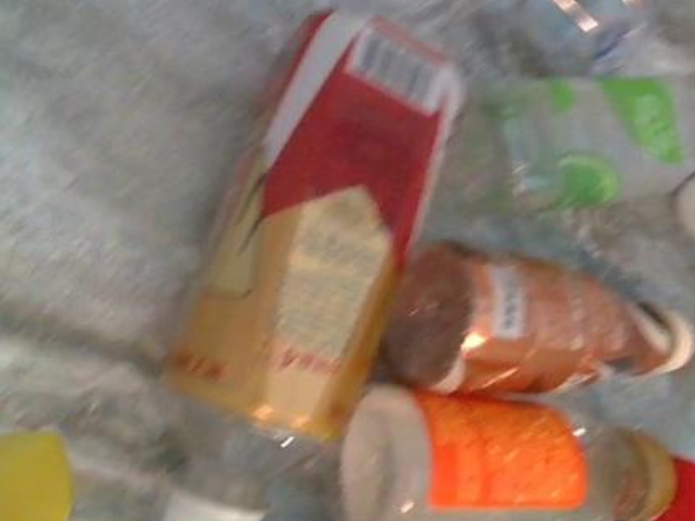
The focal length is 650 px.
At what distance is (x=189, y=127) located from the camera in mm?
251

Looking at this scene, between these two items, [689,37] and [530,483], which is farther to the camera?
[689,37]

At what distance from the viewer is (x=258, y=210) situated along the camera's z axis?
8.06 inches

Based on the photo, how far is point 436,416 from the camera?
0.227 meters

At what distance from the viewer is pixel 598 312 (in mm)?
255

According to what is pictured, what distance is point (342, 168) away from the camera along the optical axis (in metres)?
0.206

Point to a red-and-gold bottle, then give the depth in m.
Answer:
(317, 243), 0.202 m

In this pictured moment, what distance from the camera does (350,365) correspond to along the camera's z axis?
208mm

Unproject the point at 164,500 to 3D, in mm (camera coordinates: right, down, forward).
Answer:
(-67, 87, 243)

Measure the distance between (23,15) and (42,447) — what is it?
0.193m

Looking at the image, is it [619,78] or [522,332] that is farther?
[619,78]

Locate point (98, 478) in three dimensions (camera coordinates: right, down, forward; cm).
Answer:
(-8.7, 7.7, 23.4)

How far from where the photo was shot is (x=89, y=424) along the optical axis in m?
0.234

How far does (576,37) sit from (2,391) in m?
0.281

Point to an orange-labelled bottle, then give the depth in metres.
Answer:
[499, 474], 0.229 metres

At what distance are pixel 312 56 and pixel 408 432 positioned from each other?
130 mm

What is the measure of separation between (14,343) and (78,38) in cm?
11.1

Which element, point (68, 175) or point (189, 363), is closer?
point (189, 363)

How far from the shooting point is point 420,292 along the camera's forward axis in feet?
0.819
